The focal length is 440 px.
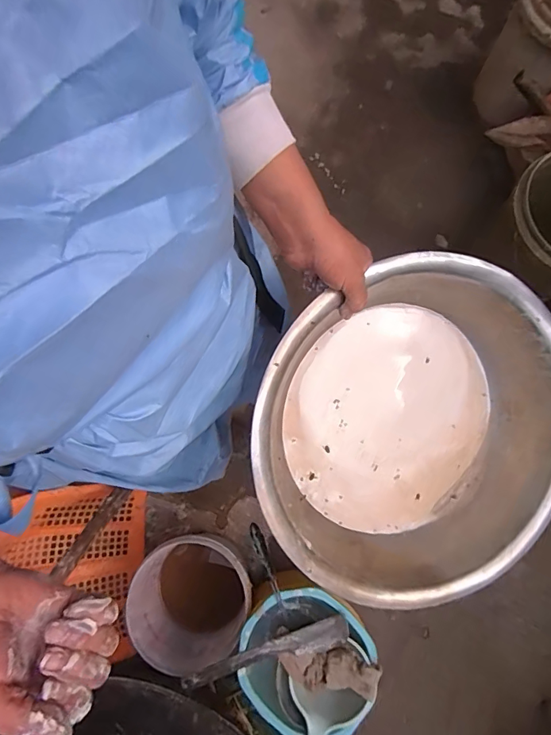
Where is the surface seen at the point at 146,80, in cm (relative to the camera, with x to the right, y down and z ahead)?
(-5.1, -11.3, 17.4)

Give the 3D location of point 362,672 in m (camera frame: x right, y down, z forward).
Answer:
(0.167, 0.584, 0.860)

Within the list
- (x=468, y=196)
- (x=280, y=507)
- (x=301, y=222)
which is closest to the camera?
(x=301, y=222)

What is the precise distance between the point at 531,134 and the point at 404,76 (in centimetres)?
51.6

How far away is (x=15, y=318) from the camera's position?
18.7 centimetres

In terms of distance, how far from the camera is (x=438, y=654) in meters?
1.163

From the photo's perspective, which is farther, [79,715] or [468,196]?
[468,196]

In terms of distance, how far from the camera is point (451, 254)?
1.439 feet

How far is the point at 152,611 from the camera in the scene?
102.4 centimetres

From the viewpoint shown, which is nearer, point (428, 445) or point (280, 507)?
point (280, 507)

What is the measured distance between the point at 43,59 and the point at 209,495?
114.6 cm

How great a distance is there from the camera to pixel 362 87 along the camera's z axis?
139.1 centimetres

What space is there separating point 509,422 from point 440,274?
0.226 metres

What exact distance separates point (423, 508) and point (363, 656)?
1.716 ft

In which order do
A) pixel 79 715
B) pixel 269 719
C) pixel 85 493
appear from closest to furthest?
1. pixel 79 715
2. pixel 269 719
3. pixel 85 493

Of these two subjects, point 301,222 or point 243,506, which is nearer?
point 301,222

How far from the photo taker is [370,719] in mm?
1115

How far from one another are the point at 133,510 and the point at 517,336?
1010 millimetres

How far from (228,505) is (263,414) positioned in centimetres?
85.3

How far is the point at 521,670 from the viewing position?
1.152 m

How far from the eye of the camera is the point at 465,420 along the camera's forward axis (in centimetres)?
54.9

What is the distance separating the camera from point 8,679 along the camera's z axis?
0.864ft

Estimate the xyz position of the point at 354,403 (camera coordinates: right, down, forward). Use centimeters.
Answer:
(9.1, 4.1, 51.1)
